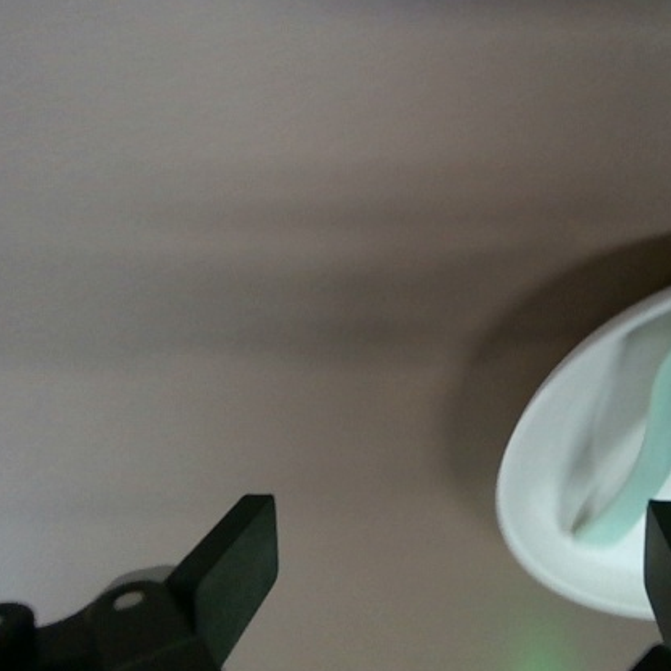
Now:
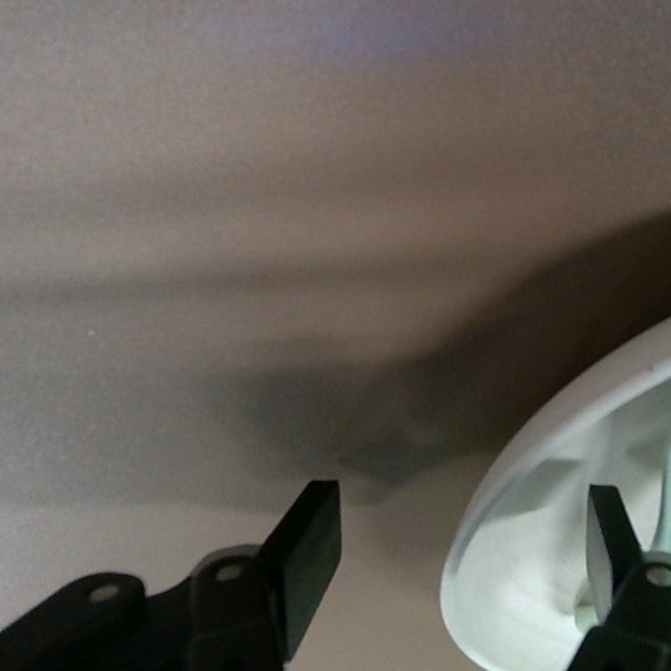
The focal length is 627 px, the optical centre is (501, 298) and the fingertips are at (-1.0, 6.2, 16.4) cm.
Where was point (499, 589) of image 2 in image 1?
[531, 496]
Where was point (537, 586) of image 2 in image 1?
[550, 500]
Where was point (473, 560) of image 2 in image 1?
[515, 471]
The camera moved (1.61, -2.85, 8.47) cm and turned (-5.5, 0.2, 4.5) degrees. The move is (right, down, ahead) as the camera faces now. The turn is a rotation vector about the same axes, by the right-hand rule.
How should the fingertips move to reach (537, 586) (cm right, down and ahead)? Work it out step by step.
Match in image 1: (550, 500)
Lens distortion: small
With the camera's turn undone = (550, 500) rotated by (5.5, -0.2, -4.5) degrees = (560, 431)
Disparity in y = 431 − 586 = -155 px
Pixels from centre = 431 − 298 = 133 px
Depth = (focal length × move down − pixels from centre × move ahead) ÷ disparity = (627 × (-2.85) − 133 × 8.47) ÷ (-155) = (-1786.95 − 1126.51) ÷ (-155) = -2913.46 ÷ (-155) = 18.8 cm
Right of the camera = (x − centre x) × depth ÷ focal length = (537 − 501) × 18.8 ÷ 627 = 1.1 cm
Down from the camera = (y − centre y) × depth ÷ focal length = (586 − 298) × 18.8 ÷ 627 = 8.6 cm
Offset = (right, down, depth) − fingertips = (1.1, 8.6, 18.8) − (-1.0, 6.2, 16.4) = (2.1, 2.4, 2.4) cm
Between the fingers? no
